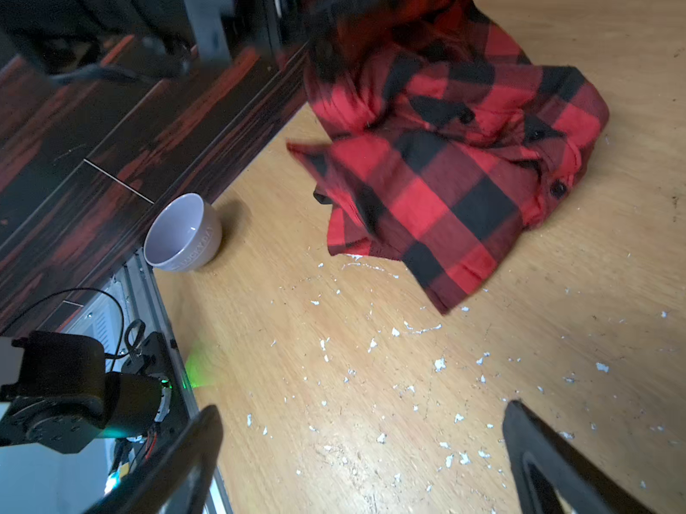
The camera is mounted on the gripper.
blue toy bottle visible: NO
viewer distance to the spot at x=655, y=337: 0.194 m
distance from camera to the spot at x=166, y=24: 0.165 m
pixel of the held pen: not in view
